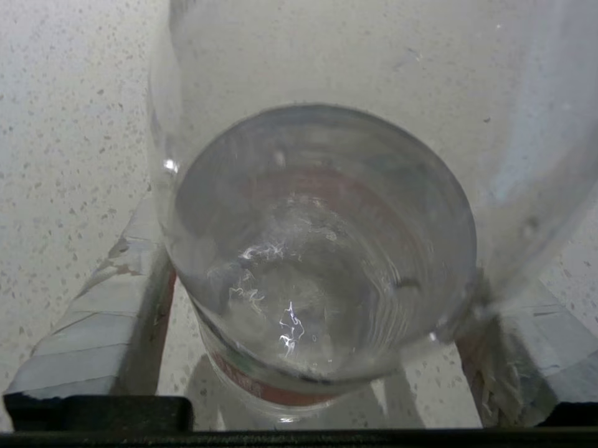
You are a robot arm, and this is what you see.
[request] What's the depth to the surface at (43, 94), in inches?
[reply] 8.5 inches
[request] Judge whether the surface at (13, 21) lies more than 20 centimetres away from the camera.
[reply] yes
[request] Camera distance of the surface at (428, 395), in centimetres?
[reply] 16.3 centimetres
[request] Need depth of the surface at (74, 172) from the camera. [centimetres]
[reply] 19.4 centimetres
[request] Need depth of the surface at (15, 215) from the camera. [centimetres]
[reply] 17.9 centimetres
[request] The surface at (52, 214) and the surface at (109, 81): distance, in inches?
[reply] 3.6 inches
